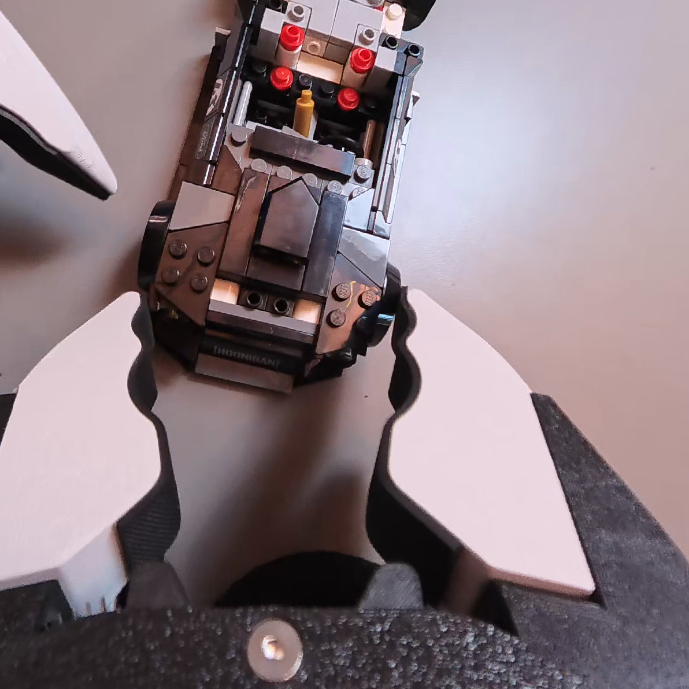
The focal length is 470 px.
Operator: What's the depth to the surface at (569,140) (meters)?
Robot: Estimated at 0.203 m.
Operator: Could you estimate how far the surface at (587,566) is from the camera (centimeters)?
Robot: It's roughly 6.8 cm from the lens.
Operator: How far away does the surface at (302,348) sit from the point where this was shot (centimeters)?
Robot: 14.0 cm.
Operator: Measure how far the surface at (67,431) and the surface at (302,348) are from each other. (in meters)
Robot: Approximately 0.074 m.
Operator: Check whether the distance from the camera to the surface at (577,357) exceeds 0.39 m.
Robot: No
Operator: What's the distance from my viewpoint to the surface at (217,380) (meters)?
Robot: About 0.149 m from the camera.
